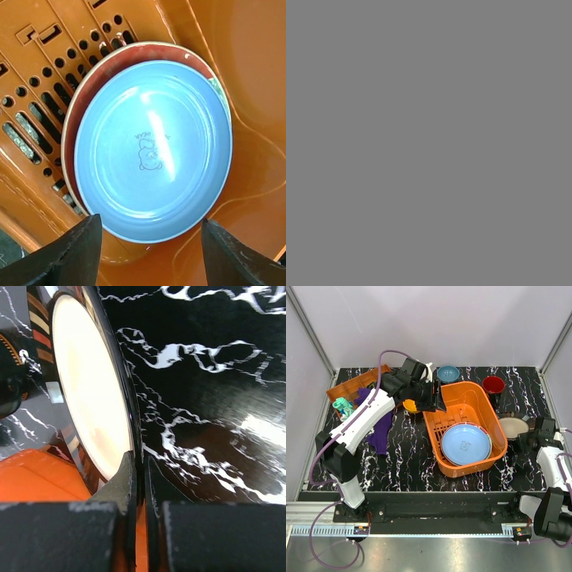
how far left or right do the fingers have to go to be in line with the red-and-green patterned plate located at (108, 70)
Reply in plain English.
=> The side offset from the fingertips to the red-and-green patterned plate located at (108, 70) works out to 47 mm left.
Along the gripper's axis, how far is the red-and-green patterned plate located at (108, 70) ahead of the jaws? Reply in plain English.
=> Moving straight along its axis, the tool tip reaches the level of the red-and-green patterned plate located at (108, 70) after 202 mm.
